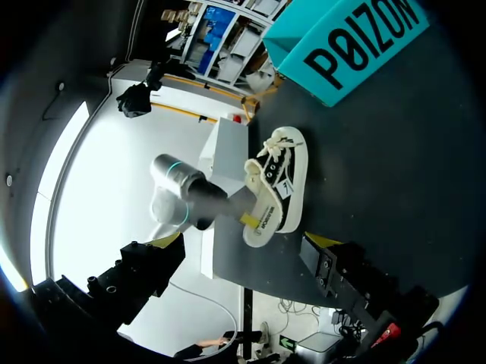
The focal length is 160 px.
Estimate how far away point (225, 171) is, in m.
0.569
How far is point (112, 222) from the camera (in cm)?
120.9
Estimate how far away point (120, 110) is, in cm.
125.1
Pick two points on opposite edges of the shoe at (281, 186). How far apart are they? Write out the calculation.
Physical size ≈ 12.8 cm
Edges: (247, 186), (304, 187)
Size in the image = √((304 − 247)² + (187 − 186)²) = 57 px
